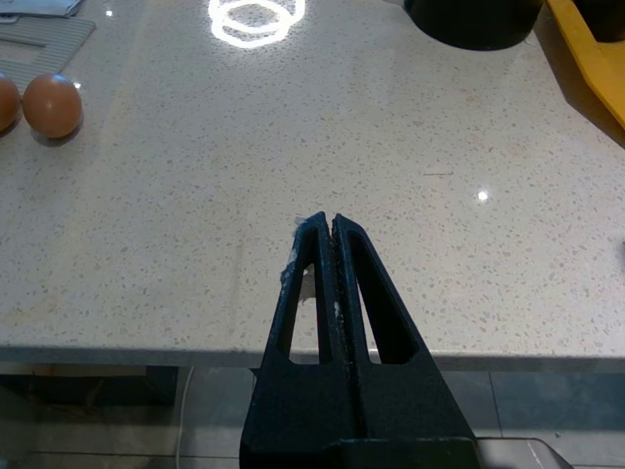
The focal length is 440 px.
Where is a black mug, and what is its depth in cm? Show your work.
Pixel: (472, 24)
Opposite edges: (416, 25), (532, 25)
Apparent size = 532 - 416 = 116 px
True size ~ 11.6 cm
Distance from the camera = focal length * true size / apparent size = 440 * 11.6 / 116 = 44.0 cm
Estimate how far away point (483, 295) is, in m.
0.301
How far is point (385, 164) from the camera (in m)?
0.365
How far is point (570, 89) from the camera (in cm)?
42.0
